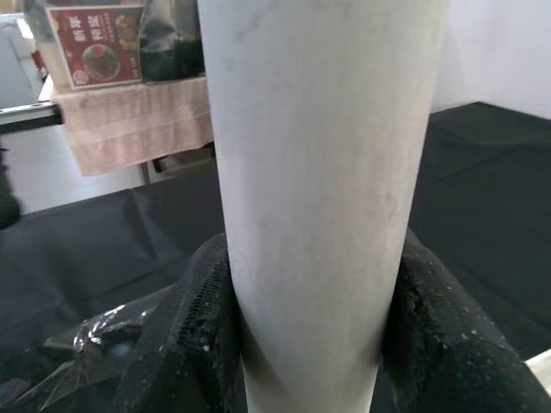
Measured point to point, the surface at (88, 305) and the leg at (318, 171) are 30.6 cm apart.
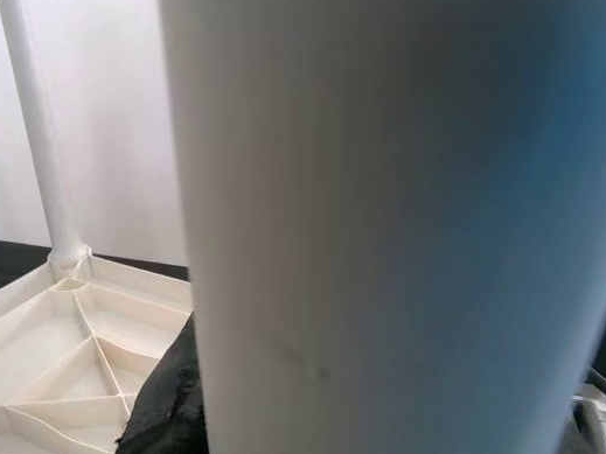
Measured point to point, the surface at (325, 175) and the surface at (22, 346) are 52.3 cm apart.
